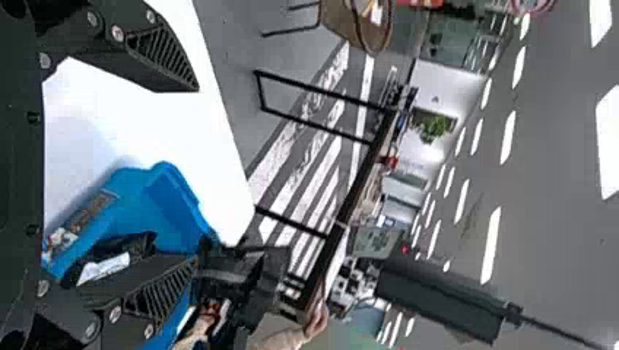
> How far does the camera sit from the point at 542,206 in metres?
3.72m
> How far does the camera sit from the point at 491,79 in metres?
9.58m
> How far does the camera sit from the point at 278,197 in metres?
3.25m
> How far does the camera sit from the point at 570,241 in metres?
2.94m
> How far does the camera sit from the point at 537,181 in metres?
4.09m
> How far does the camera sit from the point at 107,28 in metres?
0.12m
